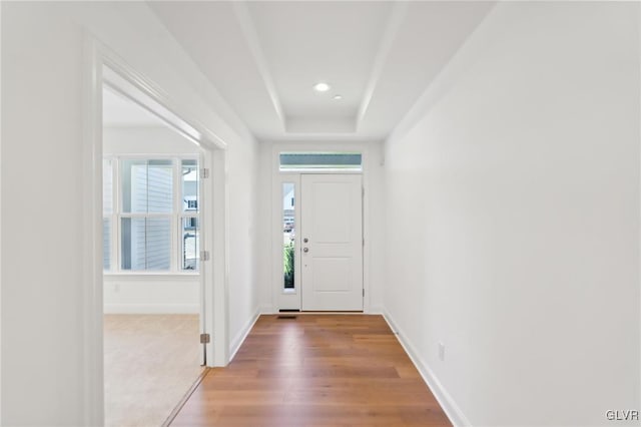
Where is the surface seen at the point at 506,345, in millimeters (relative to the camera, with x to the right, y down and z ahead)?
(880, 624, 1550)

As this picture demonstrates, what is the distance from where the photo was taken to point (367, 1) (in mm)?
1863

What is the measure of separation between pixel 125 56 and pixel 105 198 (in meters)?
4.01

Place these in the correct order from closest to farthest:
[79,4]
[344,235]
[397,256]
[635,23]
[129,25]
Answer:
[635,23] → [79,4] → [129,25] → [397,256] → [344,235]

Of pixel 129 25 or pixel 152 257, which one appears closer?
pixel 129 25

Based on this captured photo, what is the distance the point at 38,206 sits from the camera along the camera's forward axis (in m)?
1.04

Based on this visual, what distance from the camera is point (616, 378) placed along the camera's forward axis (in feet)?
3.26

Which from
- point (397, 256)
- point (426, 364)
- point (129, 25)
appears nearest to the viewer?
point (129, 25)

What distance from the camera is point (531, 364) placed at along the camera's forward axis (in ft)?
4.49

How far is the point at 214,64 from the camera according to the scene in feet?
7.25

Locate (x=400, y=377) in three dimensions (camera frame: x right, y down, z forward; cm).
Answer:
(67, 138, 275)

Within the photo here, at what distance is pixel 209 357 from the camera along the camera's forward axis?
9.61 feet

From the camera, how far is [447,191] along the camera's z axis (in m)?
2.29

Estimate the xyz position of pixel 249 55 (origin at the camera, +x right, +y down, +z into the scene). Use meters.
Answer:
(-0.46, -1.02, 2.11)

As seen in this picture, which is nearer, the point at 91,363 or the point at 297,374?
the point at 91,363

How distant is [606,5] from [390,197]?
3.23 m

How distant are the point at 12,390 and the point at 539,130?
2009mm

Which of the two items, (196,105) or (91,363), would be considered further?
(196,105)

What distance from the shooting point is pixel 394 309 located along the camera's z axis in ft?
12.9

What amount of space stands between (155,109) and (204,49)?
0.50 meters

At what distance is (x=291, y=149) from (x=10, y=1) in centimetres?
375

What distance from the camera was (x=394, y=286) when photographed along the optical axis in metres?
3.98

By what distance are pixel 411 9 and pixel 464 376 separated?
2.08 m
